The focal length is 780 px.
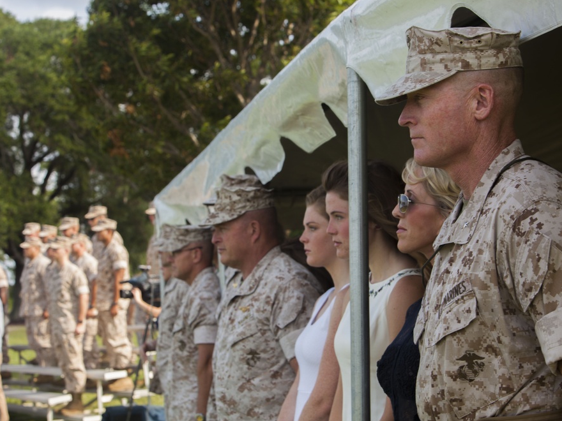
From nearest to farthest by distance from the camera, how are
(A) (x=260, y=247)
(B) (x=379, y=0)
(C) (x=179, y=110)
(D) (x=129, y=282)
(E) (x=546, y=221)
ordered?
(E) (x=546, y=221) → (B) (x=379, y=0) → (A) (x=260, y=247) → (D) (x=129, y=282) → (C) (x=179, y=110)

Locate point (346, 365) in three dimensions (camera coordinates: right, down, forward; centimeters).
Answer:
(24, 56, 283)

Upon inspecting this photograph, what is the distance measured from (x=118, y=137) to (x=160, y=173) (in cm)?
72

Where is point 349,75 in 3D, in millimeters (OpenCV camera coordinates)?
(224, -441, 2567)

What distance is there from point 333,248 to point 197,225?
2047 millimetres

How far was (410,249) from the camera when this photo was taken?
2534 millimetres

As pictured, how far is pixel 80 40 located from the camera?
381 inches

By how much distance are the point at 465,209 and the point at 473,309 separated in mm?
266

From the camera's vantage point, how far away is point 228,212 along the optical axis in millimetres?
4148

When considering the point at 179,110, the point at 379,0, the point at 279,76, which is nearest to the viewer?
the point at 379,0

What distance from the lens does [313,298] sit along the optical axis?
148 inches

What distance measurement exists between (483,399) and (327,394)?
1481mm

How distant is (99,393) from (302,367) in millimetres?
6914

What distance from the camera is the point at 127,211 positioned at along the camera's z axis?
1224 inches

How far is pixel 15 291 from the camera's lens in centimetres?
3031

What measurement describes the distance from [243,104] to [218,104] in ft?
1.38

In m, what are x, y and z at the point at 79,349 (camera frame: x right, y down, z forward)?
(-2.76, 1.91, 10.68)

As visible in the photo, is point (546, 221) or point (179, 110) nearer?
point (546, 221)

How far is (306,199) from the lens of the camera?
3.53m

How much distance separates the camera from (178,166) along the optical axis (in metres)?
9.77

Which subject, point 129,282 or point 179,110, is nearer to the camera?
point 129,282

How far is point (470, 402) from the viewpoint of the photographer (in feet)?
5.57

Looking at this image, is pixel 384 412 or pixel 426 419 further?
pixel 384 412
